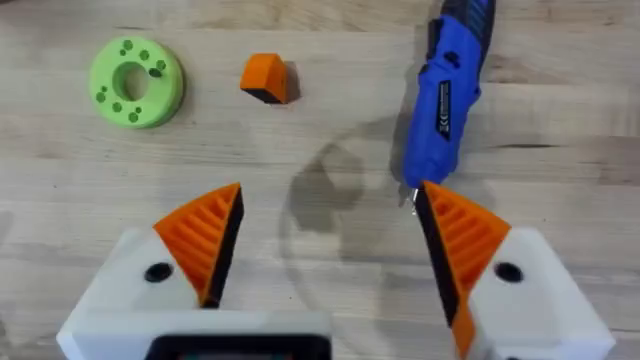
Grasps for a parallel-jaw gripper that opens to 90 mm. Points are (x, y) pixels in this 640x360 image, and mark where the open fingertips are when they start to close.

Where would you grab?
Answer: [[238, 74], [287, 73]]

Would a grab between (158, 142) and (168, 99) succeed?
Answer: No

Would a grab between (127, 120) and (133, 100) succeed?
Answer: No

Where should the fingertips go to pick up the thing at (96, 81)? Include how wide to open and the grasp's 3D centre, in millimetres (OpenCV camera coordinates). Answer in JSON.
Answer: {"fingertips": [[141, 82], [154, 32]], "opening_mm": 51, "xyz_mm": [-175, -117, 362]}

